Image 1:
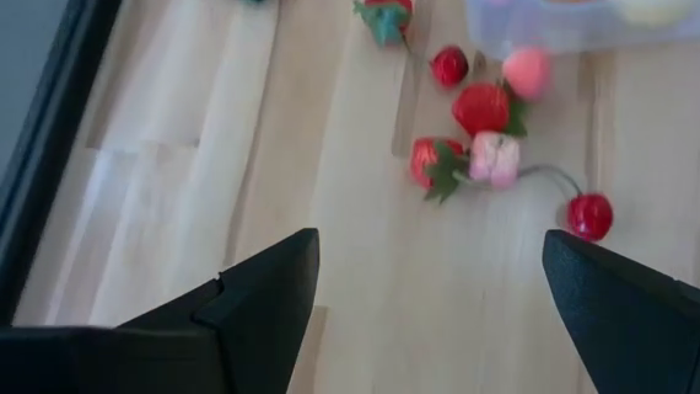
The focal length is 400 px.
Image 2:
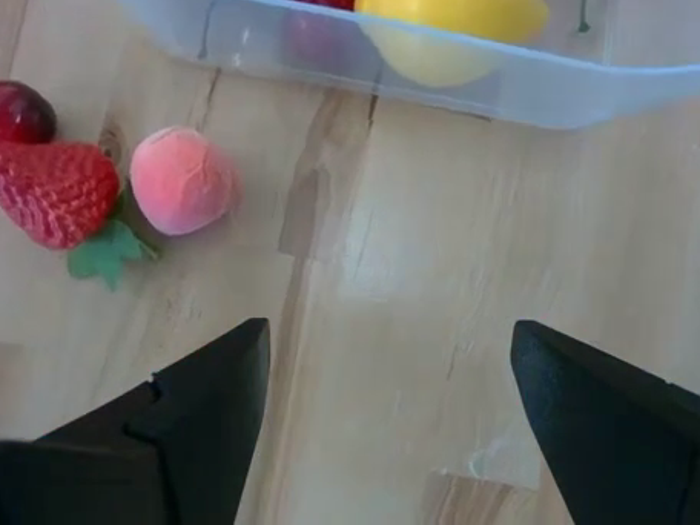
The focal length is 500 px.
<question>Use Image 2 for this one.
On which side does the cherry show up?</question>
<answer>left</answer>
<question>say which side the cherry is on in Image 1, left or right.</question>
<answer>right</answer>
